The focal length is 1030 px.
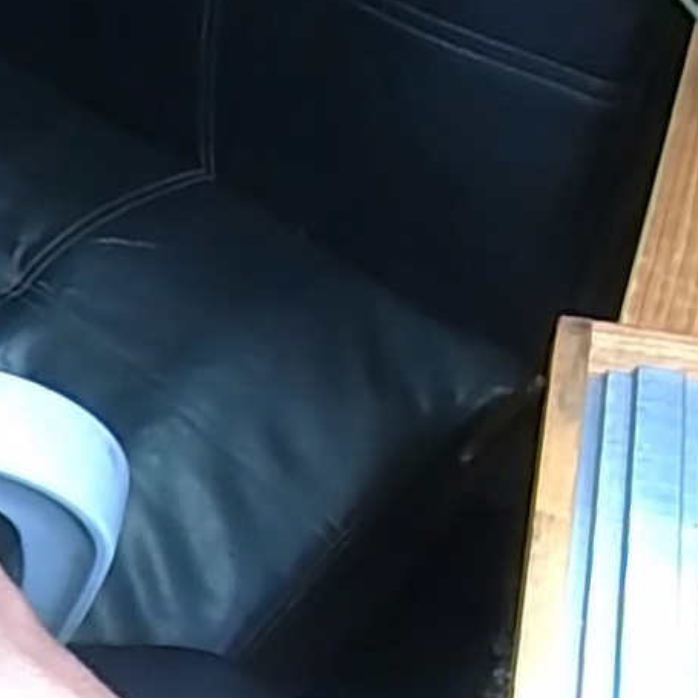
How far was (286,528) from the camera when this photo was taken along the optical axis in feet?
2.41

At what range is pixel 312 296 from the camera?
861 mm

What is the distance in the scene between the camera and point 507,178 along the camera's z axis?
82.0 cm

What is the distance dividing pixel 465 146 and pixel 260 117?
216 mm

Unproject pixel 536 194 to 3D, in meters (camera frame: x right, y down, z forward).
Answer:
(0.147, -0.120, 0.812)

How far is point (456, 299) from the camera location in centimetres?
89.4

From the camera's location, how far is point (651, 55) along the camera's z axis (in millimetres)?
685

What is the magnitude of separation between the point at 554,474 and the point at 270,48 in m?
0.66

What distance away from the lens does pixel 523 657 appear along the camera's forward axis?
0.917ft

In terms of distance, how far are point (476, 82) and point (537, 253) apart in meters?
0.15

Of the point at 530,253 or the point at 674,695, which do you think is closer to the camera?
the point at 674,695

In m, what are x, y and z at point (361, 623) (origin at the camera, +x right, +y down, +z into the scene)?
(0.010, 0.227, 0.833)

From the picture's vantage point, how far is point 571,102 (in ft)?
2.41

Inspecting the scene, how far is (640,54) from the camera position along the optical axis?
695 mm

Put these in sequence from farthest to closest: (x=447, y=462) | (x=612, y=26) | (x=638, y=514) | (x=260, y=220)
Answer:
1. (x=260, y=220)
2. (x=447, y=462)
3. (x=612, y=26)
4. (x=638, y=514)

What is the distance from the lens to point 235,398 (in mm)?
792

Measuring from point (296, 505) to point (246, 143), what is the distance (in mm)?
387

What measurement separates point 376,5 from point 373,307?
0.747ft

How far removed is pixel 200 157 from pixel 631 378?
2.410 feet

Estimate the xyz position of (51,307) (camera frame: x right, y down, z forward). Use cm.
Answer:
(-23.6, -3.1, 84.1)

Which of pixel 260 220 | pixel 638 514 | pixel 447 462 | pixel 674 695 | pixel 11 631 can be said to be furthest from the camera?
pixel 260 220

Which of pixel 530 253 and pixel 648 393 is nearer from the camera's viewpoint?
pixel 648 393

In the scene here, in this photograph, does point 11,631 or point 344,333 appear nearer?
point 11,631
